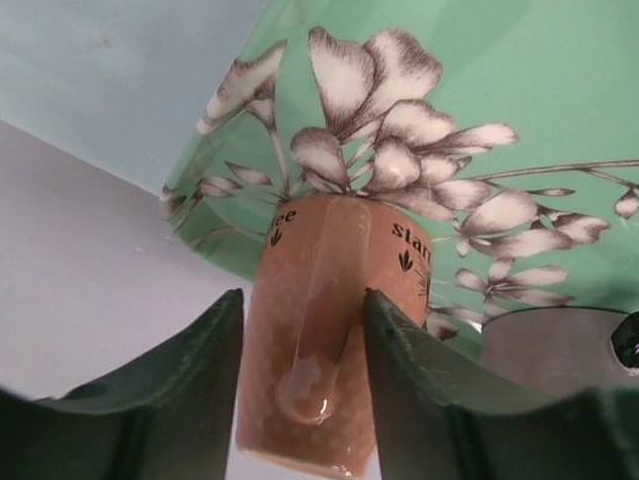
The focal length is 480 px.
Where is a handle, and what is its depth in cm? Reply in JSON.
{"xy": [337, 285], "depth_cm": 14.9}
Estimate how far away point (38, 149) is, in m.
0.199
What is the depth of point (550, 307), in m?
0.208
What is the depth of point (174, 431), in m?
0.070
